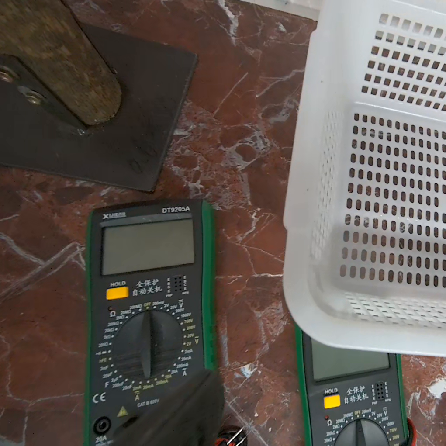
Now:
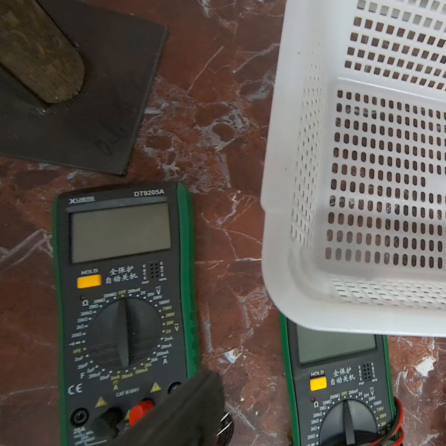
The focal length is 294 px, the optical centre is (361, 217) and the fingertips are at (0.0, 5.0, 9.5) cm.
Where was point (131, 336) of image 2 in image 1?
[153, 348]
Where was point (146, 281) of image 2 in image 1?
[169, 294]
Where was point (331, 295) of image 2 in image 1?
[346, 313]
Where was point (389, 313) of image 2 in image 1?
[404, 332]
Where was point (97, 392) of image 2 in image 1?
[119, 402]
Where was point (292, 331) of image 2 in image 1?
[308, 347]
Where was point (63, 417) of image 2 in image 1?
[87, 425]
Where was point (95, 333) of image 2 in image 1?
[121, 343]
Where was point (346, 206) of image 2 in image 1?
[361, 225]
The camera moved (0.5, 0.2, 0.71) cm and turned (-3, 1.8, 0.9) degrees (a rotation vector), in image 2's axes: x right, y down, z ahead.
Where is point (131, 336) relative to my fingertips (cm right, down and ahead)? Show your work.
In image 1: (153, 348)
Lens distortion: small
Corrected for the turn = (153, 348) rotated by (3, -1.8, -0.9) degrees = (146, 336)
Parallax in x = 146 - 131 = 15 px
Pixels from centre = 146 - 361 = -215 px
Depth = (focal length * move right - pixels from centre * move ahead) / parallax = (294 * 0.5 - (-215) * 0.71) / 15 = (147 - (-152.65)) / 15 = 299.65 / 15 = 20.0 cm
Right of the camera: about -15.7 cm
Down from the camera: about 7.6 cm
Offset = (right, down, depth) - fingertips = (-15.7, 7.6, 20.0) - (0.0, 5.0, 9.5) = (-15.7, 2.6, 10.5) cm
Would the fingertips close on that exact spot? no
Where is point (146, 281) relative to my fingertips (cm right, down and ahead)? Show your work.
In image 1: (169, 294)
Lens distortion: small
Corrected for the turn = (169, 294) rotated by (3, -1.8, -0.9) degrees = (159, 282)
Parallax in x = 159 - 146 = 13 px
Pixels from centre = 159 - 361 = -202 px
Depth = (focal length * move right - pixels from centre * move ahead) / parallax = (294 * 0.5 - (-202) * 0.71) / 13 = (147 - (-143.42)) / 13 = 290.42 / 13 = 22.3 cm
Right of the camera: about -16.4 cm
Down from the camera: about 4.5 cm
Offset = (right, down, depth) - fingertips = (-16.4, 4.5, 22.3) - (0.0, 5.0, 9.5) = (-16.4, -0.5, 12.8) cm
Would the fingertips close on that exact spot? no
